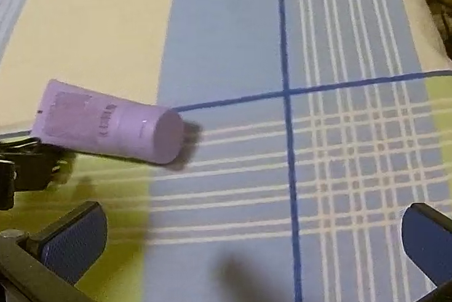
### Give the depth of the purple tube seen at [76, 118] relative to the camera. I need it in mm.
around 247 millimetres

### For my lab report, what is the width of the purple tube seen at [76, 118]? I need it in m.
around 0.031 metres

